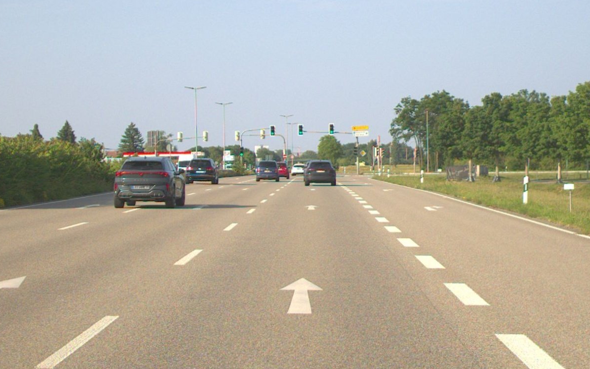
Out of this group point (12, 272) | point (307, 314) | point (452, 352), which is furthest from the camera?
point (12, 272)

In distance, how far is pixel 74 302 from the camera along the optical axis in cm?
1785

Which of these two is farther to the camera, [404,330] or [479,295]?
[479,295]

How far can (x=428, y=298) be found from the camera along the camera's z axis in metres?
18.6

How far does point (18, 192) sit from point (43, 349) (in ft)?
130

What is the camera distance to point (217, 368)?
1240 cm

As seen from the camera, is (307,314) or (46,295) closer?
(307,314)

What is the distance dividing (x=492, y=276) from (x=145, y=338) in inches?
335

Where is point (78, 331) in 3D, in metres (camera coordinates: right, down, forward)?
(-1.90, 1.28, 14.94)

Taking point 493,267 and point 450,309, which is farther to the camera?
point 493,267

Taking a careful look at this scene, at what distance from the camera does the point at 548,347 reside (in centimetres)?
1388

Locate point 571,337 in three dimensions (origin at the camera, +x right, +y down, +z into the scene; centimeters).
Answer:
(241, 132, 1475)

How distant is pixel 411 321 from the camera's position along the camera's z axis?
16.0 m

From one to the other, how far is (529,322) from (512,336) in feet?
4.11

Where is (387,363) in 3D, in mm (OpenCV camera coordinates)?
(691, 1328, 12688)

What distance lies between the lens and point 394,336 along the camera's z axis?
1476cm

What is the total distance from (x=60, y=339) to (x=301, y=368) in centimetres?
282

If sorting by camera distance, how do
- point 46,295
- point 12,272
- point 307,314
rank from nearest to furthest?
point 307,314
point 46,295
point 12,272

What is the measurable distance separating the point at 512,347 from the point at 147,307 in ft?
15.4

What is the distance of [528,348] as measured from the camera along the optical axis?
1378cm

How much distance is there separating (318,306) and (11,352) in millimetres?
4956

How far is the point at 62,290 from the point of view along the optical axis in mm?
19358

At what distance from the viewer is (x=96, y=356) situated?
13.1 metres
